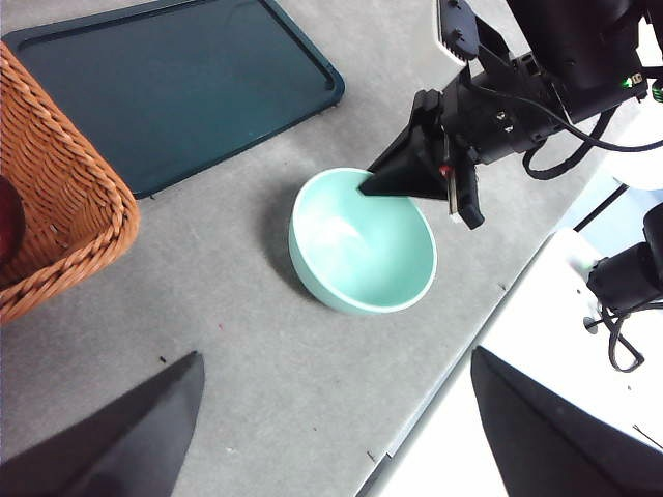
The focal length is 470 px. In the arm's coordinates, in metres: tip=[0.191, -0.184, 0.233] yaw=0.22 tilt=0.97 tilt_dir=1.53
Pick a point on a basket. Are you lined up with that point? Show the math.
Basket: pixel (63, 207)
Spot straight below the gripper: (217, 472)
Offset right in the image: about -0.122 m
Offset up in the image: about 0.142 m
Image right, in the arm's axes = (cos(yaw), sin(yaw)) = (cos(0.22), sin(0.22)) = (0.976, 0.218)
Image up, in the arm's axes = (-sin(yaw), cos(yaw)) = (-0.218, 0.976)
Move = offset right * image right + offset up * image up = -0.122 * (0.976, 0.218) + 0.142 * (-0.218, 0.976) = (-0.150, 0.112) m
Goal = tip + move = (0.191, -0.184) + (-0.150, 0.112) = (0.041, -0.072) m
Distance to move = sqrt((-0.150)^2 + 0.112^2) = 0.187 m
Lined up (within 0.02 m)? 0.187 >= 0.02, so no
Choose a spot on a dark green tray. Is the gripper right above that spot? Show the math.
Dark green tray: pixel (176, 83)
Spot straight below the gripper: (217, 472)
Offset right in the image: about -0.080 m
Offset up in the image: about 0.298 m
Image right, in the arm's axes = (cos(yaw), sin(yaw)) = (cos(0.22), sin(0.22)) = (0.976, 0.218)
Image up, in the arm's axes = (-sin(yaw), cos(yaw)) = (-0.218, 0.976)
Move = offset right * image right + offset up * image up = -0.080 * (0.976, 0.218) + 0.298 * (-0.218, 0.976) = (-0.143, 0.273) m
Goal = tip + move = (0.191, -0.184) + (-0.143, 0.273) = (0.048, 0.089) m
Distance to move = sqrt((-0.143)^2 + 0.273^2) = 0.308 m
Lined up (within 0.02 m)? 0.308 >= 0.02, so no
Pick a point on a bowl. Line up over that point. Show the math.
Bowl: pixel (362, 242)
Spot straight below the gripper: (217, 472)
Offset right in the image: about 0.098 m
Offset up in the image: about 0.188 m
Image right, in the arm's axes = (cos(yaw), sin(yaw)) = (cos(0.22), sin(0.22)) = (0.976, 0.218)
Image up, in the arm's axes = (-sin(yaw), cos(yaw)) = (-0.218, 0.976)
Move = offset right * image right + offset up * image up = 0.098 * (0.976, 0.218) + 0.188 * (-0.218, 0.976) = (0.055, 0.205) m
Goal = tip + move = (0.191, -0.184) + (0.055, 0.205) = (0.246, 0.021) m
Distance to move = sqrt(0.055^2 + 0.205^2) = 0.212 m
Lined up to begin with (within 0.02 m)? 0.212 >= 0.02, so no
